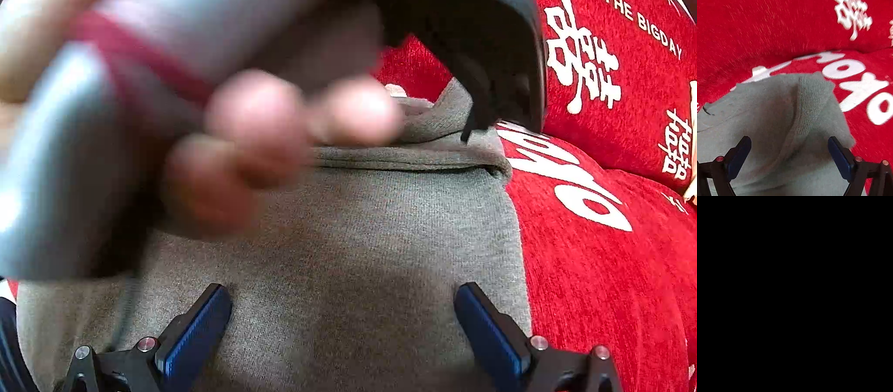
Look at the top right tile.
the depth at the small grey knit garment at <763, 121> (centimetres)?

It's roughly 17.2 cm from the lens.

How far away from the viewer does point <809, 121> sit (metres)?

Around 0.145 m.

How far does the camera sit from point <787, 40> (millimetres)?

I'd estimate 206 mm.

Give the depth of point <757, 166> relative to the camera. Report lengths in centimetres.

12.7 cm, roughly.

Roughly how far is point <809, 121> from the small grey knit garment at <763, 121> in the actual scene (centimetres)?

About 8.1 cm, straight-line.

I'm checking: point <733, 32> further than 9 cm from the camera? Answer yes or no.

Yes.

